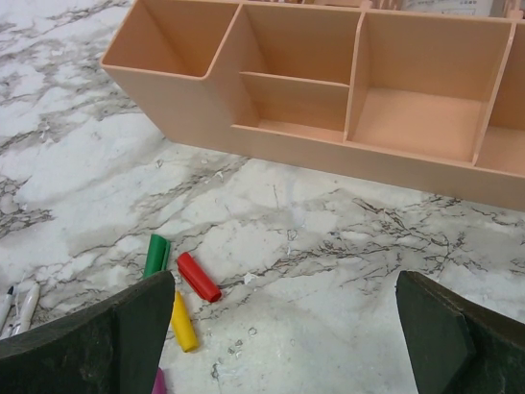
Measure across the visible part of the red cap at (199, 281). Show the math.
Actual size: about 4.3 cm
Endpoints: (178, 256), (216, 300)
Size in the image = sqrt((216 - 178)^2 + (300 - 256)^2) = 58 px
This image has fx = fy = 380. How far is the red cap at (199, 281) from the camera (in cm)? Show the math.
Depth = focal length * actual size / size in the image = 380 * 4.3 / 58 = 28.2 cm
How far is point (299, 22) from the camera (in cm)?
23.6
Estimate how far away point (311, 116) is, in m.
0.275
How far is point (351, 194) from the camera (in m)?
0.274
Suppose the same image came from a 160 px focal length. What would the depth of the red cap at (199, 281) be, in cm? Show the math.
Depth = focal length * actual size / size in the image = 160 * 4.3 / 58 = 11.9 cm
